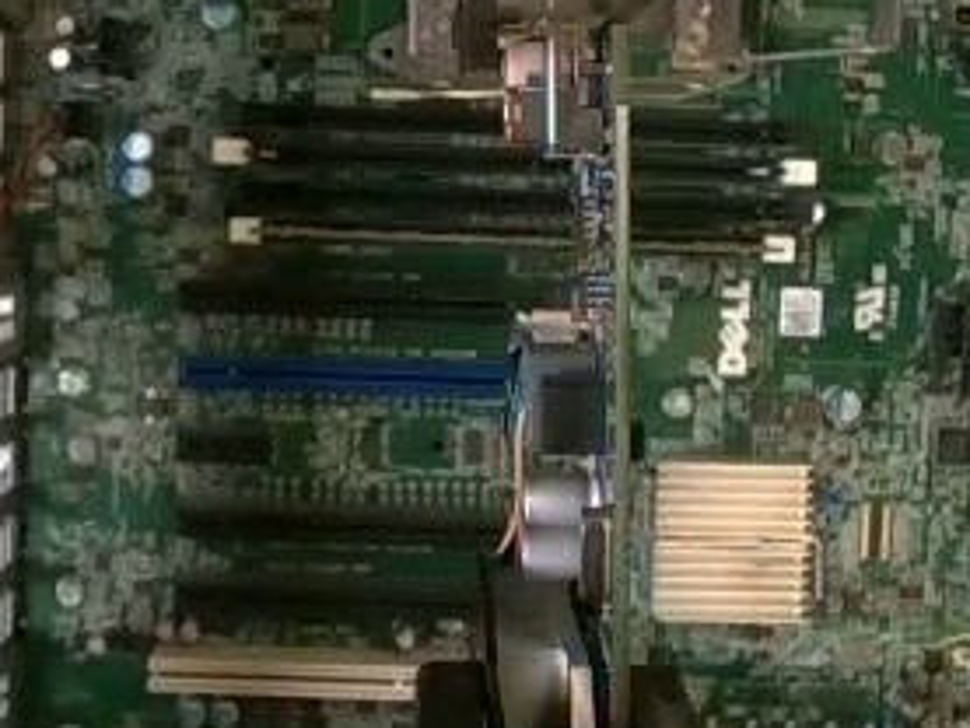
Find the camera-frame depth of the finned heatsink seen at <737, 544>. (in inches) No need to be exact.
It's 15 in away.

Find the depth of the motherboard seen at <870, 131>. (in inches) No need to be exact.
It's 15 in away.

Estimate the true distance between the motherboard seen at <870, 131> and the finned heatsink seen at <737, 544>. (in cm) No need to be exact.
~12 cm

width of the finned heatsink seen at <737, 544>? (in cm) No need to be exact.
I'd put it at 4 cm.

